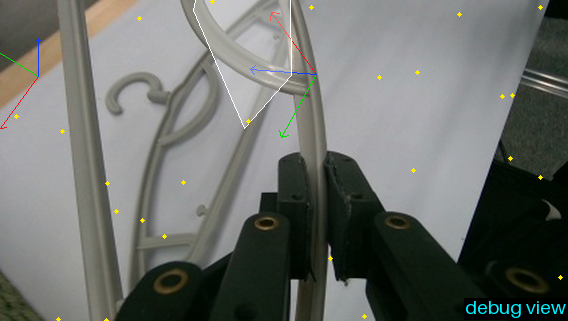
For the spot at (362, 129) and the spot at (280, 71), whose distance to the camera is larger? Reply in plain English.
Farther: the spot at (362, 129)

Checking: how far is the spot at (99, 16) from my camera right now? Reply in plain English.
Roughly 430 mm.

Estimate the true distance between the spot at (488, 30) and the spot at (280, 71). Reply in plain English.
372 mm

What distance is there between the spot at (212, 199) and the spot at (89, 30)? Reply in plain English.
Looks like 344 mm.

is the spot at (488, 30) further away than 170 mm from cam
Yes.

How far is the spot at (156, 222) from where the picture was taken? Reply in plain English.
260 mm or so.

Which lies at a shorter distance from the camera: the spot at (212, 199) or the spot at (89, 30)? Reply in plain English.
The spot at (212, 199).

